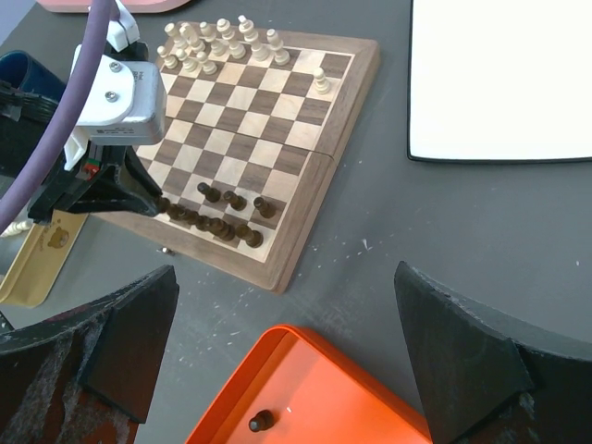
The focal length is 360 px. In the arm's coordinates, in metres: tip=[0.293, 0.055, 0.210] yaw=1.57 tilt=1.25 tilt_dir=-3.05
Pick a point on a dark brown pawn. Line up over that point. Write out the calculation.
Dark brown pawn: at (252, 236)
Going straight down, the gripper lands at: (351, 323)
Offset right in the image ~ -0.082 m
Offset up in the image ~ 0.076 m
Image right, in the arm's axes = (cos(yaw), sin(yaw)) = (cos(1.57), sin(1.57)) = (0.001, 1.000)
Image up, in the arm's axes = (-sin(yaw), cos(yaw)) = (-1.000, 0.001)
Move = offset right * image right + offset up * image up = -0.082 * (0.001, 1.000) + 0.076 * (-1.000, 0.001) = (-0.076, -0.082) m
Goal = tip + move = (0.293, 0.055) + (-0.076, -0.082) = (0.217, -0.027) m
Length of the move = sqrt((-0.076)**2 + (-0.082)**2) = 0.112 m
Already lined up (within 0.02 m)? 0.112 >= 0.02, so no
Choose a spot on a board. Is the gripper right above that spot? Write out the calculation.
Board: at (252, 131)
Going straight down, the gripper lands at: (351, 323)
Offset right in the image ~ -0.092 m
Offset up in the image ~ 0.202 m
Image right, in the arm's axes = (cos(yaw), sin(yaw)) = (cos(1.57), sin(1.57)) = (0.001, 1.000)
Image up, in the arm's axes = (-sin(yaw), cos(yaw)) = (-1.000, 0.001)
Move = offset right * image right + offset up * image up = -0.092 * (0.001, 1.000) + 0.202 * (-1.000, 0.001) = (-0.202, -0.092) m
Goal = tip + move = (0.293, 0.055) + (-0.202, -0.092) = (0.091, -0.037) m
Length of the move = sqrt((-0.202)**2 + (-0.092)**2) = 0.222 m
Lined up (within 0.02 m)? 0.222 >= 0.02, so no
